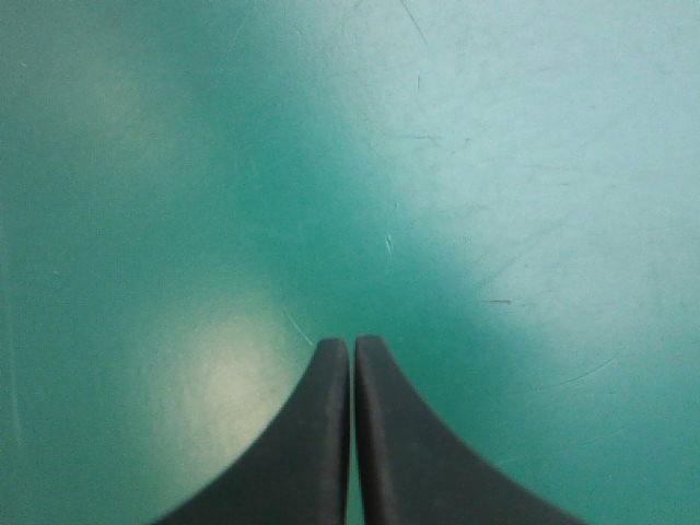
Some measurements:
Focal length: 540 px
As seen in the photo, which lies farther from the camera: the point at <138, 348> or the point at <605, 291>? Answer in a sentence.
Of the point at <138, 348> and the point at <605, 291>, the more distant from the viewpoint is the point at <138, 348>.
Report the depth value at the point at <114, 43>. Answer in a sentence.
The point at <114, 43> has a depth from the camera of 27.0 cm.
How far is the point at <438, 175> away from the point at <314, 149>? Answer in a sentence.
The real-world distance between the point at <438, 175> and the point at <314, 149> is approximately 5.8 cm.
how far the point at <453, 393> from the point at <198, 433>
Answer in a sentence.
The estimated distance from the point at <198, 433> to the point at <453, 393> is 11.7 cm.
Let me know the depth of the point at <453, 393>. Answer in a sentence.
The point at <453, 393> has a depth from the camera of 23.1 cm.
